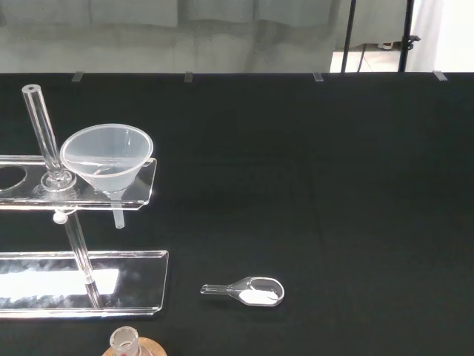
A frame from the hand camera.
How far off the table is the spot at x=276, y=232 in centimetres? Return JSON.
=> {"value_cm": 0}
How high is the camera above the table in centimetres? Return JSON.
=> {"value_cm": 50}
